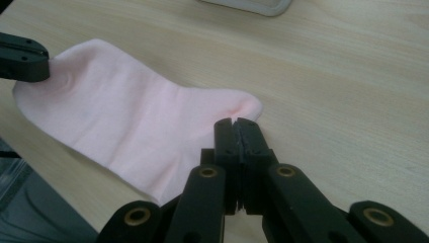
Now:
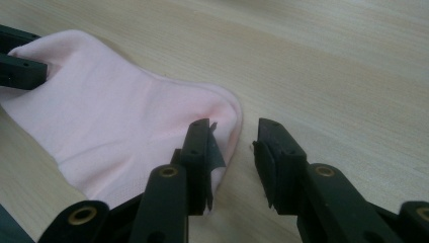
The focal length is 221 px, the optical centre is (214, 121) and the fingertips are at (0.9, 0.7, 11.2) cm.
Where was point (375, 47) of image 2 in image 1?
[371, 66]
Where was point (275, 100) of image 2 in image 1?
[288, 116]
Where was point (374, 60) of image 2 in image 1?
[370, 78]
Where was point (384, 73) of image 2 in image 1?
[379, 89]
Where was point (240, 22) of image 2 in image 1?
[254, 50]
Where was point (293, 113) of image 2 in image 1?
[303, 126]
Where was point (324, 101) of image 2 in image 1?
[328, 115]
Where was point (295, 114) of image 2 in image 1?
[305, 127]
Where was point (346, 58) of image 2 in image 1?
[346, 77]
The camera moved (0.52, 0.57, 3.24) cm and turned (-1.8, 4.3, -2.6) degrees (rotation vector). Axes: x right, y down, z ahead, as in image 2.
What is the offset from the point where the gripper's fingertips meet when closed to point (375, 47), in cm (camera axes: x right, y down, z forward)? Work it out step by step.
Match in image 1: (371, 66)
Lens distortion: small
Without the rotation = (371, 66) rotated by (1.8, -4.3, 2.6) degrees = (351, 68)
Parallax in x = 351 - 375 = -24 px
Pixels from centre = 351 - 214 = 137 px
Depth = (focal length × move right - pixels from centre × move ahead) / parallax = (221 × 0.52 - 137 × 3.24) / (-24) = (114.92 - 443.88) / (-24) = -328.96 / (-24) = 13.7 cm
Right of the camera ≈ 10.2 cm
Down from the camera ≈ -4.7 cm
Offset = (right, down, depth) - fingertips = (10.2, -4.7, 13.7) - (0.9, 0.7, 11.2) = (9.3, -5.4, 2.5) cm
If I closed now, would that point be between the fingertips? no
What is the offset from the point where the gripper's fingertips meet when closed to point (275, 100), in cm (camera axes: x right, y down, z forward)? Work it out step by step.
Match in image 1: (288, 116)
Lens distortion: small, but the shift is too small to rely on once the turn is undone
Depth ≈ 13.3 cm
Right of the camera = (x - centre x) × depth / focal length = (275 - 214) × 13.3 / 221 = 3.7 cm
Down from the camera = (y - centre y) × depth / focal length = (100 - 121) × 13.3 / 221 = -1.3 cm
Offset = (right, down, depth) - fingertips = (3.7, -1.3, 13.3) - (0.9, 0.7, 11.2) = (2.8, -2.0, 2.1) cm
If I closed now, would that point be between the fingertips? no
